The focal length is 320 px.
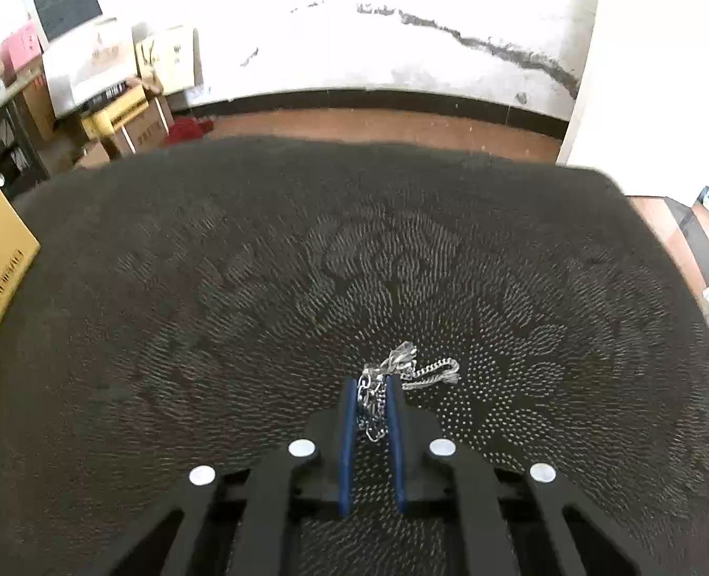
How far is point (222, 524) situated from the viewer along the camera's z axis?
0.197ft

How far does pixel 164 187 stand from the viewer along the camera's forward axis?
26.3cm

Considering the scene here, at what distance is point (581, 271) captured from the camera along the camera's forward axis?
171 millimetres

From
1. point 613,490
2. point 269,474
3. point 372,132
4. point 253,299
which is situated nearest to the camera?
point 269,474

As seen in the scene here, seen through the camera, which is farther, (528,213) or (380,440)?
(528,213)

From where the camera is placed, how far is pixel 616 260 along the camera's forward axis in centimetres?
17.5

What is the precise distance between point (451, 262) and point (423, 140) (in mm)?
1088

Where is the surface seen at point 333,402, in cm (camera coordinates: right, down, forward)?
(-1.0, 5.1, 13.9)

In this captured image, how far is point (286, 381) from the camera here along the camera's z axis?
0.480 feet

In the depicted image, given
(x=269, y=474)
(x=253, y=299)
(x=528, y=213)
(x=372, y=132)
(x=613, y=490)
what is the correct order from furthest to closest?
(x=372, y=132) → (x=528, y=213) → (x=253, y=299) → (x=613, y=490) → (x=269, y=474)

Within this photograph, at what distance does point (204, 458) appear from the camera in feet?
0.41

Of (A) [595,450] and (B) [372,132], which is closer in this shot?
(A) [595,450]

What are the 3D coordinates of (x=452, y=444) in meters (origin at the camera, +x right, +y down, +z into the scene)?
(0.026, 0.042, 0.077)

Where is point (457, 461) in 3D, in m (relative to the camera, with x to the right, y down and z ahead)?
(0.026, 0.043, 0.070)

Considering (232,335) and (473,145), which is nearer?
(232,335)

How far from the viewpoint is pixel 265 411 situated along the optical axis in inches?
5.43

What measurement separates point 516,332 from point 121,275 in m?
0.27

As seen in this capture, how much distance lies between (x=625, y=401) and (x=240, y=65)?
170.0 centimetres

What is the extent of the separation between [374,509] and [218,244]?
0.18m

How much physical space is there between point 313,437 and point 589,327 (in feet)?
0.53

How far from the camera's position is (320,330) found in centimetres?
16.1

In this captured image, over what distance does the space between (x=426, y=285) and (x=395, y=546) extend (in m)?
0.13

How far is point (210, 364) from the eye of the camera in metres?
0.15
